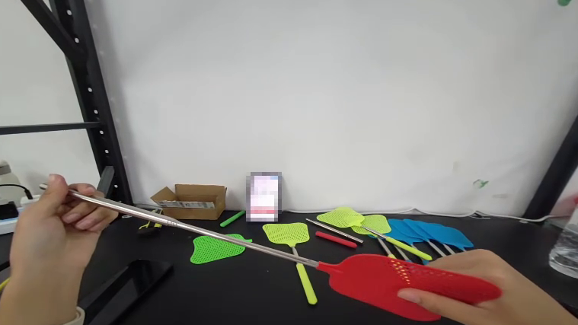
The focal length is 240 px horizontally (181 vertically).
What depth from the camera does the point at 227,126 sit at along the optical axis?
609 mm

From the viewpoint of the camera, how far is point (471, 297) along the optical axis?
0.152 metres

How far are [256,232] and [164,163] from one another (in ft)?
1.098

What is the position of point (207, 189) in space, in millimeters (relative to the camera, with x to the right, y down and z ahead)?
(-224, 99, 668)

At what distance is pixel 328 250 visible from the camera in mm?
470

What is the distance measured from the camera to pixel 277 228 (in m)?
0.563

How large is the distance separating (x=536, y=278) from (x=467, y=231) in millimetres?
305

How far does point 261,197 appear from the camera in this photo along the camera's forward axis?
24.25 inches

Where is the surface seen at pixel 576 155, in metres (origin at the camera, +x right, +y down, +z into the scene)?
(0.745, -0.025, 0.601)

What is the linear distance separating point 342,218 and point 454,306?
45.8 cm

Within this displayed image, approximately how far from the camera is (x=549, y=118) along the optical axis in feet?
1.936

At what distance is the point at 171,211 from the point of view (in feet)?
1.953

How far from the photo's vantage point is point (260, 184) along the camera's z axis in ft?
2.026

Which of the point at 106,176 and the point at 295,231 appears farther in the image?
the point at 106,176

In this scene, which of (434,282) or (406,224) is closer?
(434,282)

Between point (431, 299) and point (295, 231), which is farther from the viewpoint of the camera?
point (295, 231)

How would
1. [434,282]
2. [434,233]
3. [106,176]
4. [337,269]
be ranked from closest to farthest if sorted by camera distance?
[434,282]
[337,269]
[434,233]
[106,176]

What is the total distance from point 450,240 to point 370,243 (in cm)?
18.8

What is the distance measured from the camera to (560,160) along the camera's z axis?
2.009ft

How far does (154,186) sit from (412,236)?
0.677 meters

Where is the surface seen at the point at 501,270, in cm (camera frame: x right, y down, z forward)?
(14.2, 9.6, 15.0)

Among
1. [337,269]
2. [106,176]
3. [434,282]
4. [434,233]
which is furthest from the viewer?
[106,176]

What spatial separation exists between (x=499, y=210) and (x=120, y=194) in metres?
1.067
